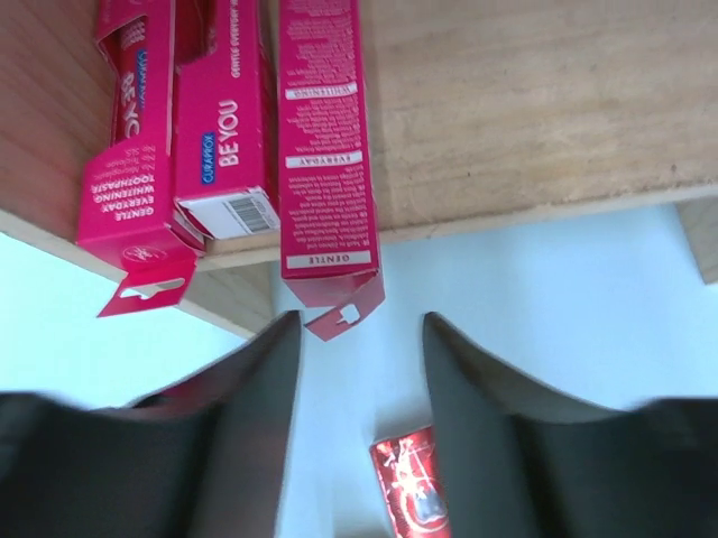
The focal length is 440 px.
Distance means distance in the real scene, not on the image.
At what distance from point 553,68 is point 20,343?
1.650 ft

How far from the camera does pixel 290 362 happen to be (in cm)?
10.1

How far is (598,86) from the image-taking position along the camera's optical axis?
0.625ft

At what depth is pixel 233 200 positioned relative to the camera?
0.15 meters

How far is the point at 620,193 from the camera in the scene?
0.17 metres

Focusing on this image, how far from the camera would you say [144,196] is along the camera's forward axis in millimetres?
157

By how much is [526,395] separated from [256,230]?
0.13m

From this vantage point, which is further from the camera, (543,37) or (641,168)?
(543,37)

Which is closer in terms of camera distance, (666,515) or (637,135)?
(666,515)

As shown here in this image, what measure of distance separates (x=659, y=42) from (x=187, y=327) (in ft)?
1.30

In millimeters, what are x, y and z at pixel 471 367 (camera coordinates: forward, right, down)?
(95, 23, 21)

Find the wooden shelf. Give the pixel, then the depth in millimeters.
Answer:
[539,101], 191 millimeters

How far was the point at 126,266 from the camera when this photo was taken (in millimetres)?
176

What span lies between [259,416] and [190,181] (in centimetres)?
10.9

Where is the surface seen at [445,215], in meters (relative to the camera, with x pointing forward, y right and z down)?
(0.181, 0.034, -0.023)

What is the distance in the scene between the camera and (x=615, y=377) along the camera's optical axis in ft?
1.16

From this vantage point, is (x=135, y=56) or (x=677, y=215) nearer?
(x=135, y=56)

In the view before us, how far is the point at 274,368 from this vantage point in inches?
3.91
